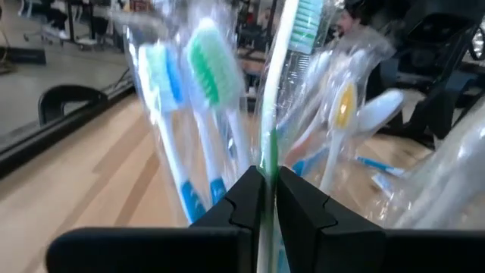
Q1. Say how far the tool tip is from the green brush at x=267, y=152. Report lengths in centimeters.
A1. Straight-line range from the fingertips to the green brush at x=267, y=152: 1.6 cm.

